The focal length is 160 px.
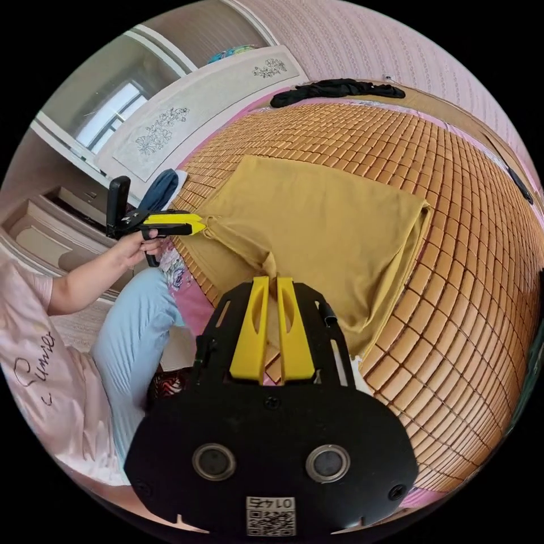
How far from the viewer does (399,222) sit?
0.586 ft

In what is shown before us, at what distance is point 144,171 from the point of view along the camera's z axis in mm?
699

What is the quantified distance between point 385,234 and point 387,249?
2.3 centimetres

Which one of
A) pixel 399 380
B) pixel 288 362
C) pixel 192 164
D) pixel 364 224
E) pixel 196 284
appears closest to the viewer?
pixel 288 362

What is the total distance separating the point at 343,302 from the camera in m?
0.180

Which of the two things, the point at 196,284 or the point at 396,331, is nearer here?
the point at 396,331

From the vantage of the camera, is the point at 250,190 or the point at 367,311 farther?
the point at 250,190

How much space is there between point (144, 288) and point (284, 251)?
0.400 meters

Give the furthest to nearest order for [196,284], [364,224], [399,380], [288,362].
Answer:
[196,284] > [364,224] > [399,380] > [288,362]

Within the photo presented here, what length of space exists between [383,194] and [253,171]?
304 mm

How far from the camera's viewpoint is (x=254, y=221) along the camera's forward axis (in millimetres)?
287

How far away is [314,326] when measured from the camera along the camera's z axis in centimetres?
7.8

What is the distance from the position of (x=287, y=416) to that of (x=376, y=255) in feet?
0.678

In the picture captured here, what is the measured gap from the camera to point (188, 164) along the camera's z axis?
2.309ft

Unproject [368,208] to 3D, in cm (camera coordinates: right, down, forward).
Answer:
(14.9, -10.3, 20.5)

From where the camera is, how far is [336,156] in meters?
0.277

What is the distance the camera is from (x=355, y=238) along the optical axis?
0.656ft

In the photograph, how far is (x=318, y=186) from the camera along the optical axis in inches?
9.98

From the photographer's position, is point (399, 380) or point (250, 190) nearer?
point (399, 380)

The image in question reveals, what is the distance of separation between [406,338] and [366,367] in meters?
0.058

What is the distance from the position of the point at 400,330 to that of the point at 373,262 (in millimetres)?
91

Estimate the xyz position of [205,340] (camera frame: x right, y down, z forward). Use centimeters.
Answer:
(-3.1, 3.1, 6.9)

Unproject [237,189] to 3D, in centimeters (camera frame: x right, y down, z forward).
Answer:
(-8.2, -21.3, 35.4)
